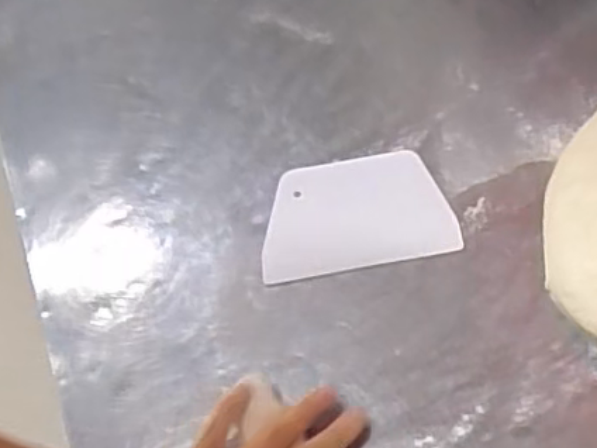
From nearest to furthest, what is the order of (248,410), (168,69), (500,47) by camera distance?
(248,410)
(500,47)
(168,69)

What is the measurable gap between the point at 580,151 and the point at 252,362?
0.965 ft

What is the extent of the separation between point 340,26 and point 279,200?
0.634ft

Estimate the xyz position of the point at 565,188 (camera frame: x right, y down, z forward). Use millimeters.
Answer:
(199, -27, 590)

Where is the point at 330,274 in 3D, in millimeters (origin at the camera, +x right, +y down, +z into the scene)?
(24, 37, 612)

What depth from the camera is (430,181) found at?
63.7 cm

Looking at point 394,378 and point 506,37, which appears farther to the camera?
point 506,37

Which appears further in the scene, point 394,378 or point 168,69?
point 168,69

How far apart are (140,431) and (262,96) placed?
301mm

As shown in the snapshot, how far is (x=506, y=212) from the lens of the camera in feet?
2.014

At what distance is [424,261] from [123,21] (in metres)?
0.416

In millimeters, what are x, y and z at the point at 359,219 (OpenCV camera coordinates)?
(48, -4, 631)

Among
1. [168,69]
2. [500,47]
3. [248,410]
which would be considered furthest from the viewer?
[168,69]

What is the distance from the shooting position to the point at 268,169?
0.672 m

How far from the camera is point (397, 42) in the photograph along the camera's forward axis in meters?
0.722

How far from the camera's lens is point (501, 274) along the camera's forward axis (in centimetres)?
58.6

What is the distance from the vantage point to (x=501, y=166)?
63.6 centimetres

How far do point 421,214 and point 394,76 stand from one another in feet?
0.482

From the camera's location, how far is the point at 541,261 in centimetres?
58.0

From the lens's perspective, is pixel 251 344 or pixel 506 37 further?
pixel 506 37

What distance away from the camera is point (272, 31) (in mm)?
762

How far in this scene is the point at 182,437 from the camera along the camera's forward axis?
574 millimetres

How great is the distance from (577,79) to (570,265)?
0.196 meters
